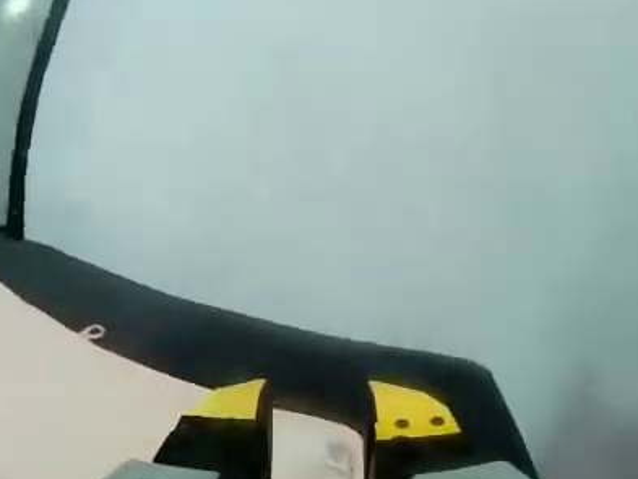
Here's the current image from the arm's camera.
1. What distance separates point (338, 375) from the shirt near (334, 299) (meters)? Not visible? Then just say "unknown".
unknown
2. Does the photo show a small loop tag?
Yes
